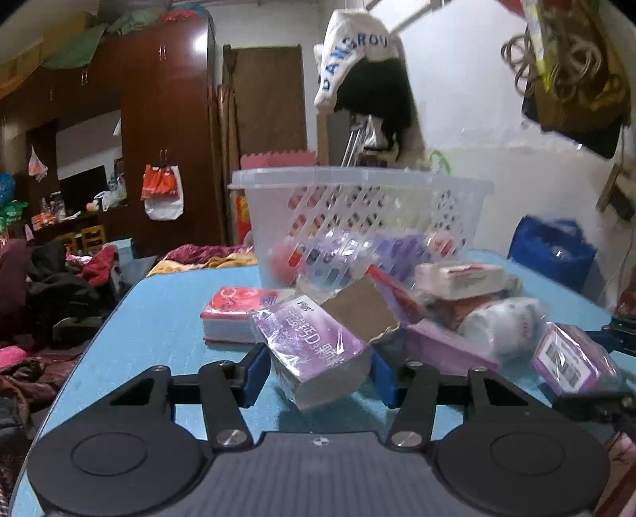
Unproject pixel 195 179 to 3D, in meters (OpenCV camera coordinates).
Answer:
(-0.972, -0.819, 2.106)

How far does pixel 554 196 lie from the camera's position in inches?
24.21

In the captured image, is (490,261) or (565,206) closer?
(490,261)

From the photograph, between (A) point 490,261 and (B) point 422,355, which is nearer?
(B) point 422,355

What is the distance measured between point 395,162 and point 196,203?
155.2cm

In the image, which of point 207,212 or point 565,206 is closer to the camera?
point 565,206

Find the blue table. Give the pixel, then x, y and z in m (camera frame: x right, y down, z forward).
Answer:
(158, 318), at (-0.158, 0.035, 0.262)

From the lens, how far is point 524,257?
2.090 feet

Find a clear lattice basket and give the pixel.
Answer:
[357, 179]

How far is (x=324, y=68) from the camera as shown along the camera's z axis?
41.33 inches

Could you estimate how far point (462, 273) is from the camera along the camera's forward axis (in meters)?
0.224

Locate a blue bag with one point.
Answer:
(552, 250)

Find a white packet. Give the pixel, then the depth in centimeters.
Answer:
(461, 278), 22.3 centimeters

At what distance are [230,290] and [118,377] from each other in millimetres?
126

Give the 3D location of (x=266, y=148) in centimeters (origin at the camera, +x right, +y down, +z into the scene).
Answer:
(-49.8, -128.1, 260.2)

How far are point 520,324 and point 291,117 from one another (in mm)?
2903

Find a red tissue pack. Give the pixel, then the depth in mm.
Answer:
[235, 313], 222 mm

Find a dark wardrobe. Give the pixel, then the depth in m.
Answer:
(167, 131), 1.900 m

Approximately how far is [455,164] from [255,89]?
7.311 feet

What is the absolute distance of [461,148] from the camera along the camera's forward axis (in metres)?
0.968

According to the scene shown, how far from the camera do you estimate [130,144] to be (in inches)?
72.82

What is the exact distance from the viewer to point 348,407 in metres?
0.166

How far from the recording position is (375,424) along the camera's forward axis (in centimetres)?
15.3
